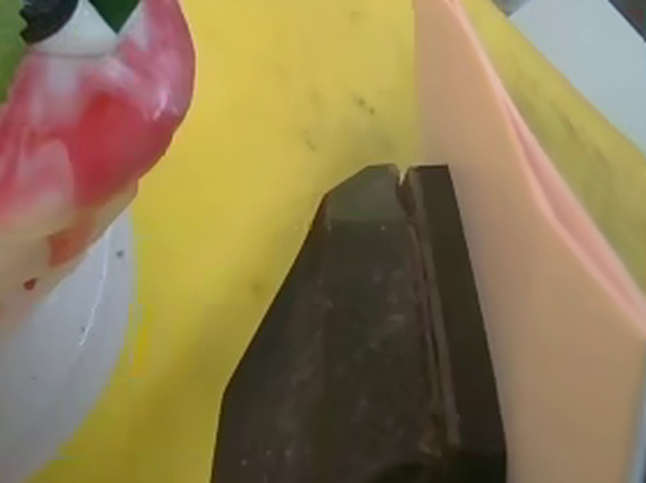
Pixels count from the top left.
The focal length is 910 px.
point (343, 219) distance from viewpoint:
2.7 inches.
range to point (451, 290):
2.5 inches.
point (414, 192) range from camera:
2.8 inches.
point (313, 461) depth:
2.2 inches.
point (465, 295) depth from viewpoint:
2.5 inches.
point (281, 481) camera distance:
2.2 inches.
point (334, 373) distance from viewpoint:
2.3 inches.
